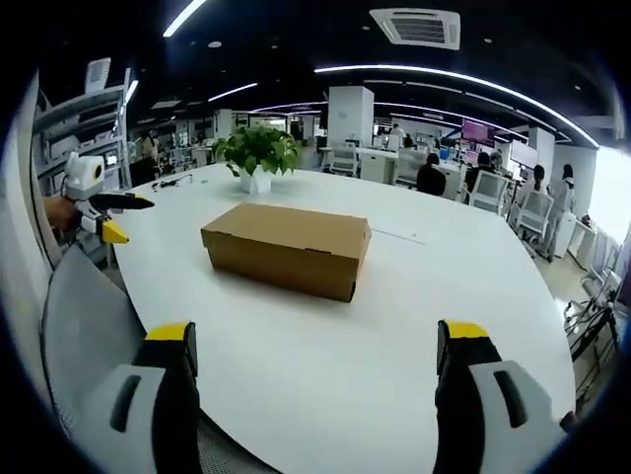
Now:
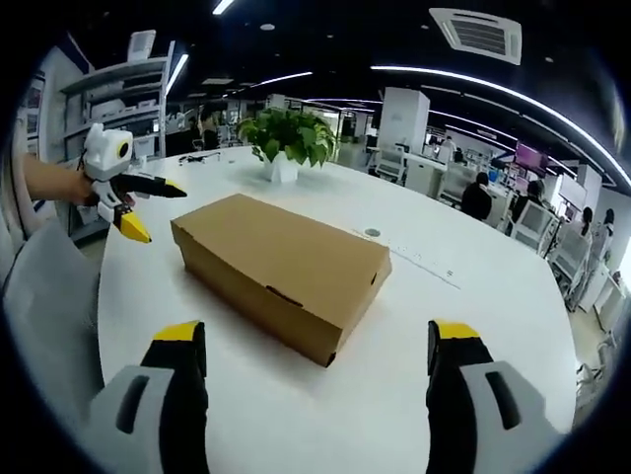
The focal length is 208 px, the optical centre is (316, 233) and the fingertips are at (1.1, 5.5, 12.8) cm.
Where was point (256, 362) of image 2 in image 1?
[294, 311]
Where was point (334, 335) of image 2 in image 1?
[353, 267]
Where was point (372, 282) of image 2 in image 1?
[364, 237]
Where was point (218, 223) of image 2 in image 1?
[245, 223]
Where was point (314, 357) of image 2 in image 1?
[337, 297]
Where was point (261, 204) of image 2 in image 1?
[269, 208]
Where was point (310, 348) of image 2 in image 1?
[333, 289]
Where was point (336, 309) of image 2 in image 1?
[350, 250]
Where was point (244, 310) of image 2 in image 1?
[276, 281]
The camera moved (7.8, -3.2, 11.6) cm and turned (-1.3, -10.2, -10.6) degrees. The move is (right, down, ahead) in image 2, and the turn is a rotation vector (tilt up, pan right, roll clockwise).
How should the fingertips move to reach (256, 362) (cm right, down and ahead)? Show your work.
Same point in image 1: (294, 311)
Lens distortion: too large to triangulate
Depth by eye ≈ 19.7 cm
Right of the camera ≈ -6.7 cm
Down from the camera ≈ 14.7 cm
From the fingertips = (right, down, depth) - fingertips = (-6.7, 14.7, 19.7) - (1.1, 5.5, 12.8) = (-7.8, 9.2, 6.9) cm
Would closing now pinch that exact spot? no
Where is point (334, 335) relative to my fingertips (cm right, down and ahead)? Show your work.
Same point in image 1: (353, 267)
Lens distortion: too large to triangulate
Depth by eye ≈ 16.2 cm
Right of the camera ≈ 1.6 cm
Down from the camera ≈ 8.7 cm
From the fingertips = (right, down, depth) - fingertips = (1.6, 8.7, 16.2) - (1.1, 5.5, 12.8) = (0.5, 3.2, 3.4) cm
Would closing now pinch that exact spot? no
